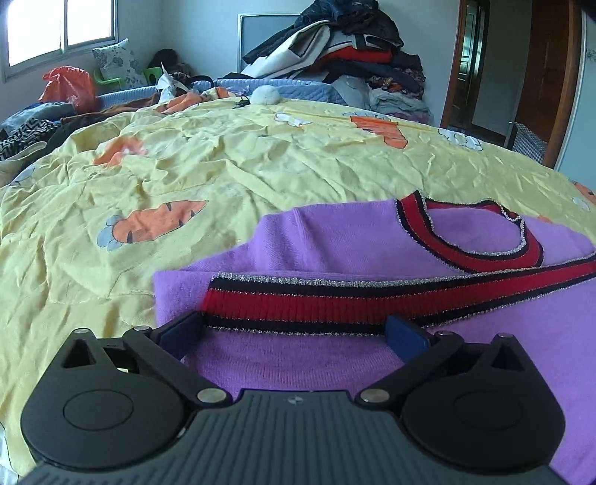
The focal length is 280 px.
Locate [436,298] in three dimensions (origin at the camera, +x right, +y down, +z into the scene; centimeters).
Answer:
(8.3, 2.8, 14.5)

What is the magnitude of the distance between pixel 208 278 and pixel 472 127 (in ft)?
13.825

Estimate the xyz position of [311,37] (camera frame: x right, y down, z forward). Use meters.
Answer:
(0.106, -1.271, 1.307)

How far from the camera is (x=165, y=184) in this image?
9.64 inches

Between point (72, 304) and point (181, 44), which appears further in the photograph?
point (181, 44)

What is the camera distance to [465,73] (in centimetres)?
278.9

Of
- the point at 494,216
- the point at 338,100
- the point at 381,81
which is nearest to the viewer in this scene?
the point at 494,216

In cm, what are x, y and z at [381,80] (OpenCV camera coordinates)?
(57.1, -110.4, 150.1)

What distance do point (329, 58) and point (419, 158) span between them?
4.997 ft

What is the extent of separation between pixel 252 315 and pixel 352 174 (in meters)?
0.202

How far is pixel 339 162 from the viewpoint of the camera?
0.301 m

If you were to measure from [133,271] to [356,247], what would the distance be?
154mm

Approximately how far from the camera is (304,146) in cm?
33.4

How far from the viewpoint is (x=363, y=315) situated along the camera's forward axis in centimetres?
13.7

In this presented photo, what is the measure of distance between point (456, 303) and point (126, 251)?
22.5 cm

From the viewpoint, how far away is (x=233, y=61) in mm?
2016

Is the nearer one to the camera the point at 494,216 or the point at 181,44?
the point at 494,216

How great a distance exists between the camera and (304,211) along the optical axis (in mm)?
200

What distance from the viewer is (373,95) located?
1564 mm

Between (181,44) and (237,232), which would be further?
(181,44)

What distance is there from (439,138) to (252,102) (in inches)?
14.72

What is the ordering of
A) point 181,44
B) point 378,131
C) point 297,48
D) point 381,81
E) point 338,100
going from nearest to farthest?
point 378,131
point 338,100
point 297,48
point 381,81
point 181,44

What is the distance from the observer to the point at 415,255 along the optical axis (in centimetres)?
18.6
